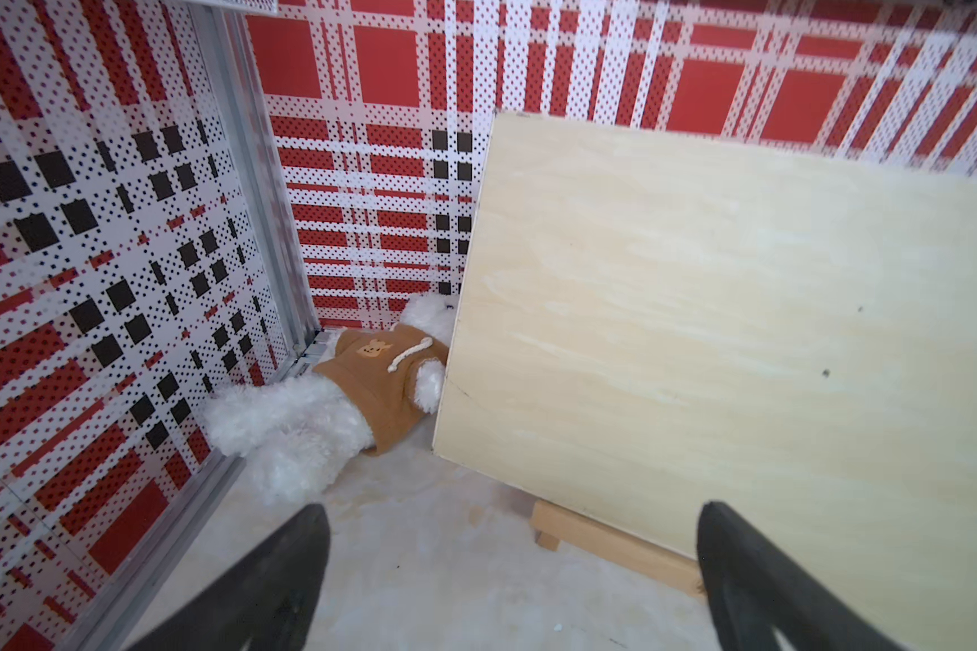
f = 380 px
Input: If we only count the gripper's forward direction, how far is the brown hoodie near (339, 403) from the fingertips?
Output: approximately 22.1 cm
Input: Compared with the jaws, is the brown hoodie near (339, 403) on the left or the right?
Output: left
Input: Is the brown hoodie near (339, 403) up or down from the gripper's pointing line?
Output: down
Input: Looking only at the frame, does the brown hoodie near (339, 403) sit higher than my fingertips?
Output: yes
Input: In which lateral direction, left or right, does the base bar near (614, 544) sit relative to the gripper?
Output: right
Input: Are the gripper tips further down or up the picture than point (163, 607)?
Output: up
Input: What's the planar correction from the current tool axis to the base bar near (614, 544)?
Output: right: 8.3 cm, then down: 20.5 cm
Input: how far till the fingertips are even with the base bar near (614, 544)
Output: approximately 12.9 cm
